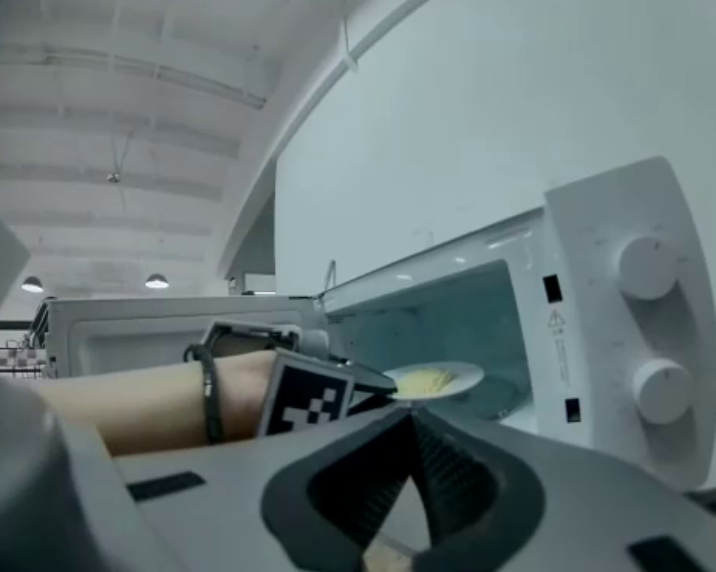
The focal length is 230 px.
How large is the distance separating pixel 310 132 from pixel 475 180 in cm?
126.6

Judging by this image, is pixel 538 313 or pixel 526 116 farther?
pixel 526 116

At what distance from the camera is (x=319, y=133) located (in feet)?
4.140

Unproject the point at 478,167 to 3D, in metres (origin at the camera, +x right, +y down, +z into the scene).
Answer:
(0.303, -0.318, 0.520)

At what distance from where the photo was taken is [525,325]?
0.519 ft

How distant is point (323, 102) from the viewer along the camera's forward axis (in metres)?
1.280

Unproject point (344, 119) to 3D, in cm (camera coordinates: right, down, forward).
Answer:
(-10.4, -83.8, 106.4)

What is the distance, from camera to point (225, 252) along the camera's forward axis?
11.401ft

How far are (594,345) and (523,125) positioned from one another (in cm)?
59.9

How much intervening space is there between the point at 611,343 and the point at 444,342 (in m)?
0.411

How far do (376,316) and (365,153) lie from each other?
753mm

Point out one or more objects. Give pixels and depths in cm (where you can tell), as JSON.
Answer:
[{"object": "plate", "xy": [458, 377]}, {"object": "control panel", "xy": [614, 308], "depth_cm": 9.0}]

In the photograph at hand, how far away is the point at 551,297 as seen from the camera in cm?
14.2

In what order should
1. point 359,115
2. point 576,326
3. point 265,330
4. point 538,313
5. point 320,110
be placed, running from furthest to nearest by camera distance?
1. point 320,110
2. point 359,115
3. point 265,330
4. point 538,313
5. point 576,326

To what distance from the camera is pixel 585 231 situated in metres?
0.103

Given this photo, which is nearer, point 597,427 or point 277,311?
point 597,427

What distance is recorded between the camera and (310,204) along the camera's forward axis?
4.115 feet

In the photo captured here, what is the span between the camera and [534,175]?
1.333 ft
